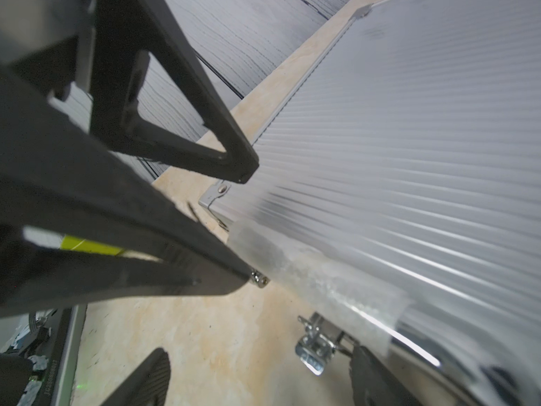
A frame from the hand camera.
In camera coordinates, pixel (380,134) has a depth of 11.3 cm.
Relative to the camera, pixel (312,31) sits at a depth of 48.1 cm.
The camera is separated from pixel (294,132) by 15.3 cm.
Between pixel (361,370) and pixel (26,335), the lens is nearest to pixel (361,370).
